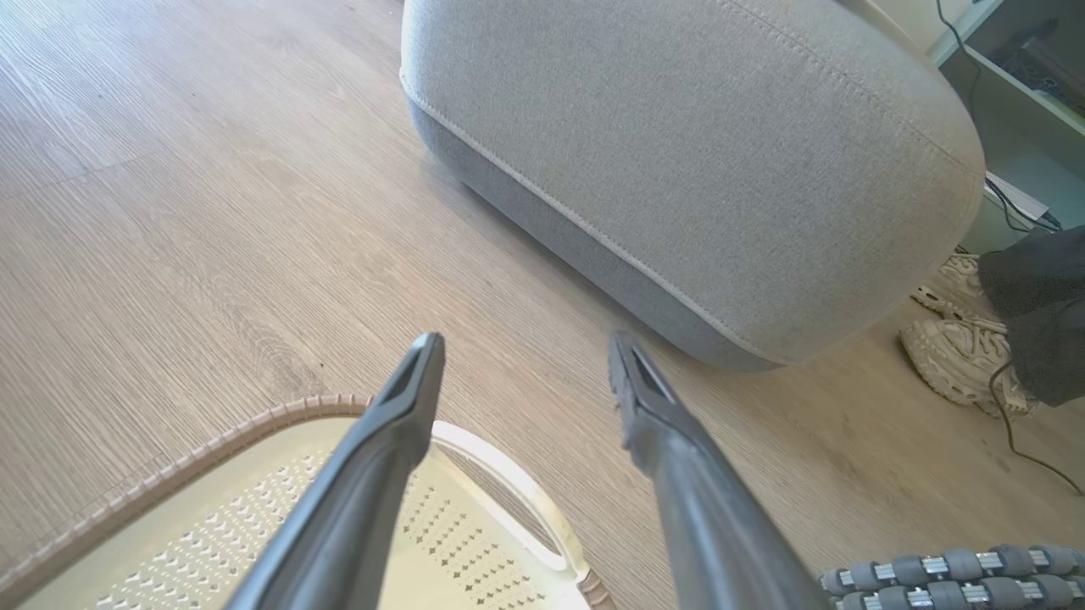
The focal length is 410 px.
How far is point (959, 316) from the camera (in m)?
0.86
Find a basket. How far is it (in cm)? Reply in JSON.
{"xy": [175, 560], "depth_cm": 19.3}
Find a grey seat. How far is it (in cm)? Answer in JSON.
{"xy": [725, 145], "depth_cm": 32.8}
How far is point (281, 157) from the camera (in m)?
0.50
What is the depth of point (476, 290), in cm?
48.3
